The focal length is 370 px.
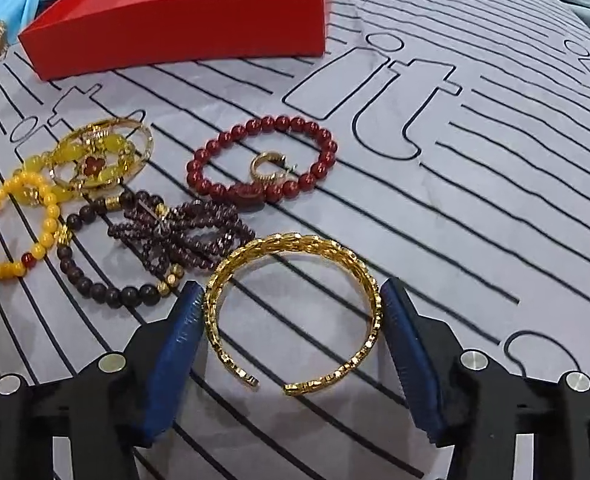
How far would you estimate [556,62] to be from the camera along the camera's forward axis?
0.203 meters

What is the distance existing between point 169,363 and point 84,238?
109 millimetres

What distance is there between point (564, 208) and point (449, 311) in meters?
0.082

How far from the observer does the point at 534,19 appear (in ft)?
0.791

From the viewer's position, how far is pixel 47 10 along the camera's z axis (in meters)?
0.222

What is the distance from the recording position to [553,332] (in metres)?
0.116

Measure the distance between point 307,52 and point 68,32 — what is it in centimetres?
17.2

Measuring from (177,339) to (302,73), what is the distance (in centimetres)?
17.4

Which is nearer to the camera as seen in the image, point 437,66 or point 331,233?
point 331,233

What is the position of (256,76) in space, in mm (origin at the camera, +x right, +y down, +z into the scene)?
(-23, -97, 209)

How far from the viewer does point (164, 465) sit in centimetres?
10.6

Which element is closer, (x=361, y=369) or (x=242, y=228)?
(x=361, y=369)

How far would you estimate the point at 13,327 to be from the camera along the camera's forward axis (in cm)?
13.5

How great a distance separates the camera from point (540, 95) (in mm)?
184

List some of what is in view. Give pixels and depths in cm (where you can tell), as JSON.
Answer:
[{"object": "dark red bead bracelet", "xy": [261, 159]}, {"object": "gold cuff bangle", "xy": [291, 310]}, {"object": "yellow bead bracelet", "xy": [16, 238]}, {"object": "open red box", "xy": [195, 2], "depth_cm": 18.4}]

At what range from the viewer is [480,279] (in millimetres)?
132

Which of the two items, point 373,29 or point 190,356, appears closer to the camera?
point 190,356

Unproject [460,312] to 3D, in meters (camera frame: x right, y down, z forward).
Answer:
(0.061, 0.028, 0.127)
